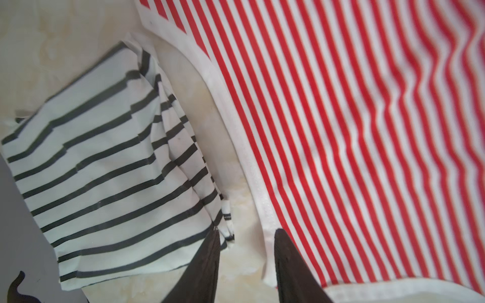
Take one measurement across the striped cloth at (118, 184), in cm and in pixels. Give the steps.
Actual size ≈ 15.3 cm
Edge pixels: (72, 82), (157, 271)
Size in the image = √((157 − 72)² + (271 − 82)²) = 207 px
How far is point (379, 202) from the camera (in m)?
0.127
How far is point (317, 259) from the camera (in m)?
0.144
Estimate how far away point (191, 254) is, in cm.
13.4
